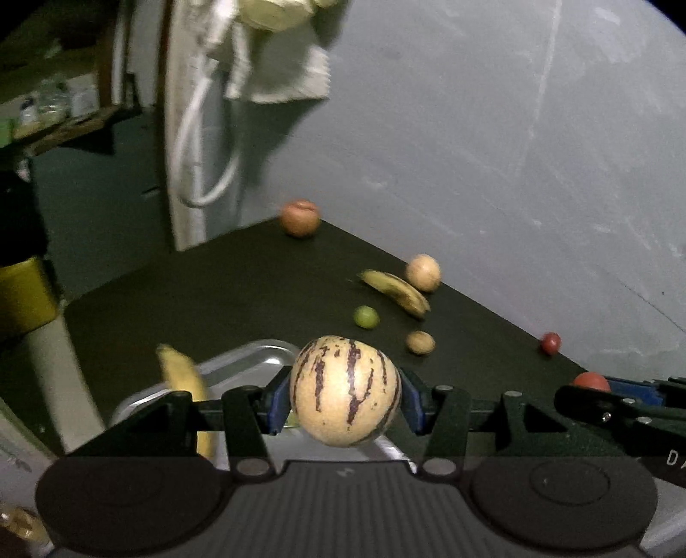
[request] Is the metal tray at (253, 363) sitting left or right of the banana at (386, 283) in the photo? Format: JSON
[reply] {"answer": "left"}
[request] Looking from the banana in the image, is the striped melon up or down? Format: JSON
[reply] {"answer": "down"}
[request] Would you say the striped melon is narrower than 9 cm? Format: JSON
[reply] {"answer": true}
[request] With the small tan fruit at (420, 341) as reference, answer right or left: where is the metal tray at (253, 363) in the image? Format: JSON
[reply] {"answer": "left"}
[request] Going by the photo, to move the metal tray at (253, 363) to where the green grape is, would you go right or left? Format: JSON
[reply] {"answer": "right"}
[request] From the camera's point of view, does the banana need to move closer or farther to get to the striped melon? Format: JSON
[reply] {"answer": "closer"}
